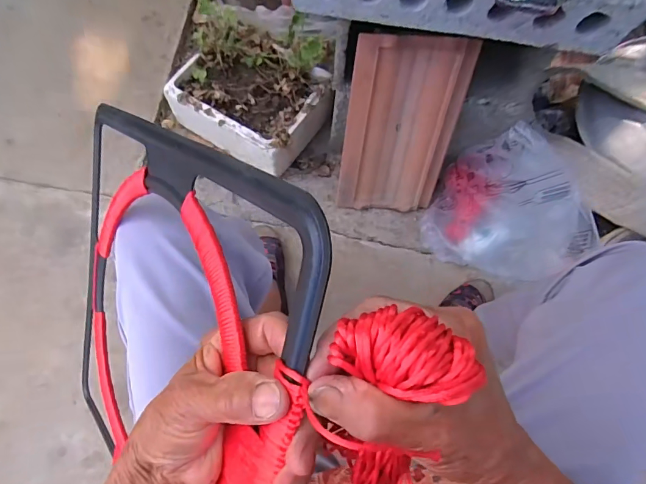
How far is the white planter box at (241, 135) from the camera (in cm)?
91.6
